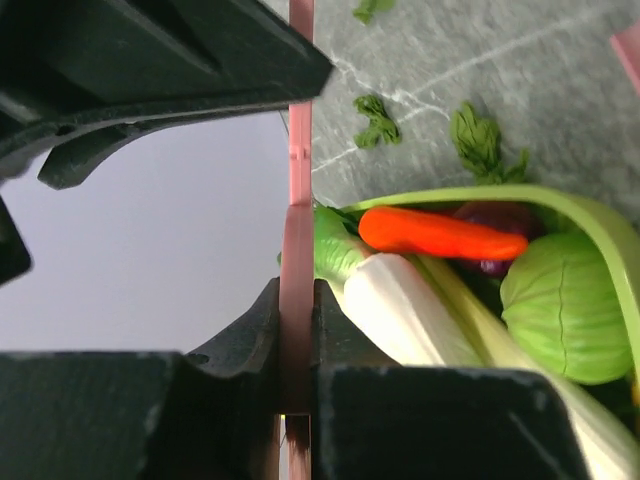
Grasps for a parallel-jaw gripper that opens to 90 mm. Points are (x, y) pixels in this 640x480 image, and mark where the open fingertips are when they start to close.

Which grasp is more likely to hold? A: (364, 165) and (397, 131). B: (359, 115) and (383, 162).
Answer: B

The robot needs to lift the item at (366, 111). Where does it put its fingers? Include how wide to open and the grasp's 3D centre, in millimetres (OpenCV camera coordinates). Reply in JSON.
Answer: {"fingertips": [[358, 121], [385, 151]], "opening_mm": 64, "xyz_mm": [67, -135, 496]}

